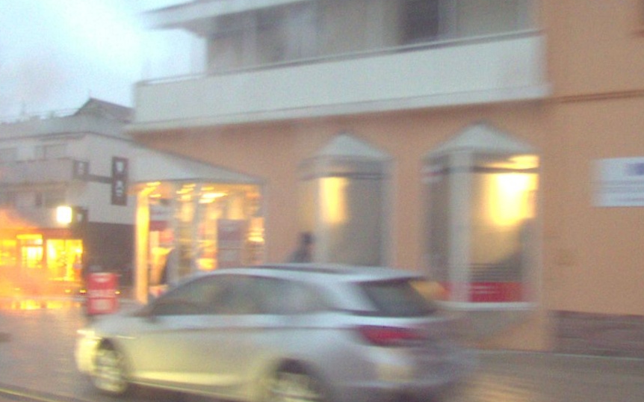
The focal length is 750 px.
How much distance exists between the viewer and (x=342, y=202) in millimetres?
12508

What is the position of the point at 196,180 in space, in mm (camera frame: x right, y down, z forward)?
(-2339, -369, 13683)

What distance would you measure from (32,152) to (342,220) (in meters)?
39.3

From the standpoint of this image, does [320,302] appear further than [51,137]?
No

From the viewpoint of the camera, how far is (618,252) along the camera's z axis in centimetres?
1121

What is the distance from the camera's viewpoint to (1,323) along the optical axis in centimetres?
1579

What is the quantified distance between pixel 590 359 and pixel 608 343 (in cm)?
38

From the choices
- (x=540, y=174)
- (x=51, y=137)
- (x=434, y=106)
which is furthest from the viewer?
(x=51, y=137)

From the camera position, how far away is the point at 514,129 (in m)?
12.0

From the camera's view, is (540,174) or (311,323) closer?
(311,323)

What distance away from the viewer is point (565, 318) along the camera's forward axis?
37.7ft

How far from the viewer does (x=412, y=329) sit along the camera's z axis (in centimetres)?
632

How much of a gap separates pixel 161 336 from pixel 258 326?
50.2 inches

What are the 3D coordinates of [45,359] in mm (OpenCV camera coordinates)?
(-4084, 2259, 10667)

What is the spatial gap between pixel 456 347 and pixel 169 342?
2873 millimetres

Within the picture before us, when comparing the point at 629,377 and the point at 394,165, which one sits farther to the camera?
the point at 394,165

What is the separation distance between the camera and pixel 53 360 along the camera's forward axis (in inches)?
413

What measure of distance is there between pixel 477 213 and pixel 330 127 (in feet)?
11.0

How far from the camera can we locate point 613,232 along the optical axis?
1127 centimetres

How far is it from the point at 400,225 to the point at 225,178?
3.36m

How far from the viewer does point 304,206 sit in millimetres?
13616

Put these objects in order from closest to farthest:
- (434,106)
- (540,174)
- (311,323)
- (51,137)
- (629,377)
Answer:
(311,323)
(629,377)
(540,174)
(434,106)
(51,137)

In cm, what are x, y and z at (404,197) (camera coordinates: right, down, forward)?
(138, -5, 1279)
